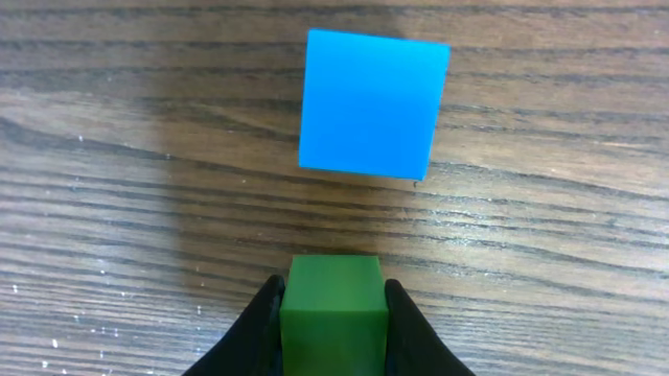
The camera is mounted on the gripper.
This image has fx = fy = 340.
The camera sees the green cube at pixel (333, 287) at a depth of 0.09 m.
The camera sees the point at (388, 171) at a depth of 0.07 m.
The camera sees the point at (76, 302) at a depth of 0.11 m.
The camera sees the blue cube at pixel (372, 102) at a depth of 0.07 m.
